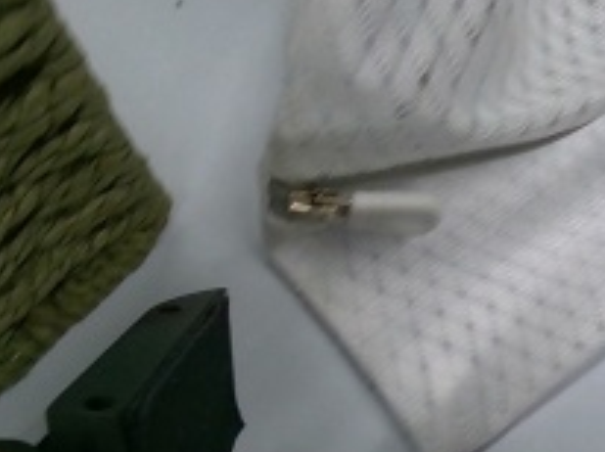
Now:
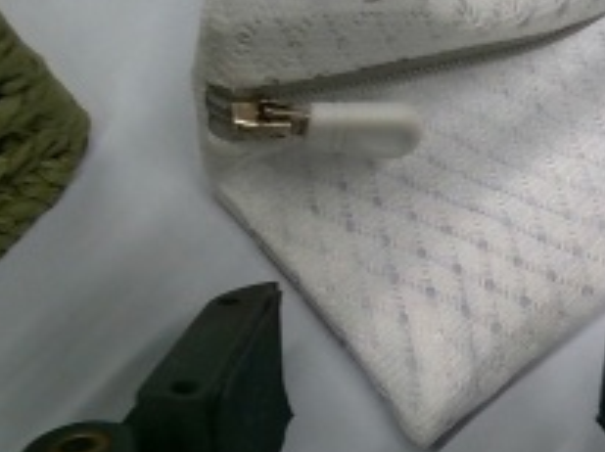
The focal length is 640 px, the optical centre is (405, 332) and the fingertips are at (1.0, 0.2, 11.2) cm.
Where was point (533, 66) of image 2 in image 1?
[535, 158]
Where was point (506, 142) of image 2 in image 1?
[511, 221]
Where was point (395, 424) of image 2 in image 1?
out of view
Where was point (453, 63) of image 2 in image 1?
[468, 159]
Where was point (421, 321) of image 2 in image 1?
[438, 370]
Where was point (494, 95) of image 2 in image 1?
[502, 182]
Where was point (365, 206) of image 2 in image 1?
[393, 273]
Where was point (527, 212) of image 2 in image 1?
[528, 280]
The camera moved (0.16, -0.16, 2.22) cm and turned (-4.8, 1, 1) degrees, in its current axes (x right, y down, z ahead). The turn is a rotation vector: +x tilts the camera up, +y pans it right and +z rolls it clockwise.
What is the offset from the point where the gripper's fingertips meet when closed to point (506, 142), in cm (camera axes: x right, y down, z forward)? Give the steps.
Same point in image 1: (511, 221)
Lens distortion: small
Without the rotation = (511, 221) rotated by (4.8, -1, -1) degrees = (499, 163)
Parallax in y = 163 − 142 = 21 px
Pixels from centre = 163 − 332 = -169 px
Depth = (focal length × move down − pixels from centre × move ahead) ÷ parallax = (640 × (-0.16) − (-169) × 2.22) ÷ 21 = (-102.4 − (-375.18)) ÷ 21 = 272.78 ÷ 21 = 13.0 cm
Right of the camera = (x − centre x) × depth ÷ focal length = (506 − 405) × 13.0 ÷ 640 = 2.1 cm
Down from the camera = (y − centre y) × depth ÷ focal length = (142 − 332) × 13.0 ÷ 640 = -3.9 cm
Offset = (right, down, depth) − fingertips = (2.1, -3.9, 13.0) − (1.0, 0.2, 11.2) = (1.1, -4.1, 1.8) cm
Is that point where the fingertips would close? no
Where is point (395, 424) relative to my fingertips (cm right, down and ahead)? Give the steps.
Same point in image 1: out of view, so can't triangulate
Depth ≈ 11.7 cm
Right of the camera = (x − centre x) × depth ÷ focal length = (395 − 405) × 11.7 ÷ 640 = -0.2 cm
Down from the camera = (y − centre y) × depth ÷ focal length = (424 − 332) × 11.7 ÷ 640 = 1.7 cm
Offset = (right, down, depth) − fingertips = (-0.2, 1.7, 11.7) − (1.0, 0.2, 11.2) = (-1.2, 1.5, 0.5) cm
Is that point where the fingertips would close? maybe
